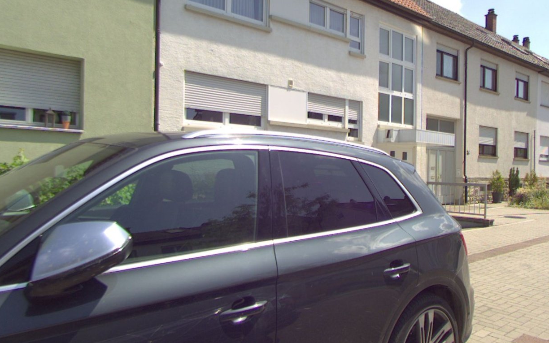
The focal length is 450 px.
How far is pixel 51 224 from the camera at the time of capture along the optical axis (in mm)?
2833

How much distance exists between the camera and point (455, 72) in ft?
60.3

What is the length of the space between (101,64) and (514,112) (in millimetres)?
19455

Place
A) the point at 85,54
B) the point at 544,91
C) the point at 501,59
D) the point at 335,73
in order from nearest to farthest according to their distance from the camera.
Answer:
1. the point at 85,54
2. the point at 335,73
3. the point at 501,59
4. the point at 544,91

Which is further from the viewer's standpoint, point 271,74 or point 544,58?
point 544,58

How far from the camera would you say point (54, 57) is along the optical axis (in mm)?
8783

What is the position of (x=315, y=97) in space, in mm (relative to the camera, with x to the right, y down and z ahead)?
(1211, -2085, 13010)

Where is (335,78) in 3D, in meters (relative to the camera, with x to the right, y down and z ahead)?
(1.86, -2.71, 13.44)

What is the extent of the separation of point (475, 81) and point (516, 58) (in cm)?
423

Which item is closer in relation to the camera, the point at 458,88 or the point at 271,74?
the point at 271,74

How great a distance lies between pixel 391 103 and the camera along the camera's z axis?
17022mm

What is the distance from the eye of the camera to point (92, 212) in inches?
119

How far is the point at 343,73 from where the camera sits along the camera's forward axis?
1364 cm

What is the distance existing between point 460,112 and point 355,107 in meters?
6.48

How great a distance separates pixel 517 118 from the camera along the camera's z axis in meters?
21.4

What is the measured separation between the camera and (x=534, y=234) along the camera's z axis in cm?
974

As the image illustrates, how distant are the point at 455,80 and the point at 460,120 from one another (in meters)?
1.65

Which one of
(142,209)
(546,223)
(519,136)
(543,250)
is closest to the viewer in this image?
(142,209)

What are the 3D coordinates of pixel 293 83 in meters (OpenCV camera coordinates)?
(0.53, -2.36, 12.35)

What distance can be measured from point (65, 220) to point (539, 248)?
814cm

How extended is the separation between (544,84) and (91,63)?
23.5m

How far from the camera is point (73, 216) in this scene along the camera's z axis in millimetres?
3004

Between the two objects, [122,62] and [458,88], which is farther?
[458,88]
